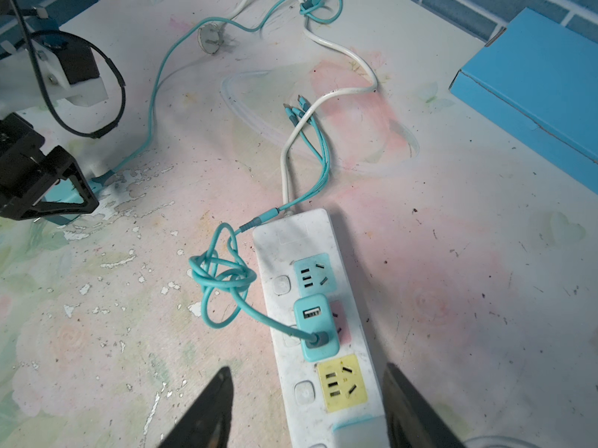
How close are the fingertips to the yellow socket at pixel (341, 383), distance-wise?
A) 21 cm B) 13 cm
Answer: B
fingers to the light-blue flat box at pixel (561, 101) how far
A) 37 cm B) 18 cm
Answer: A
Are the gripper fingertips closer than 30 cm to the white power strip at pixel (291, 236)?
A) No B) Yes
Answer: B
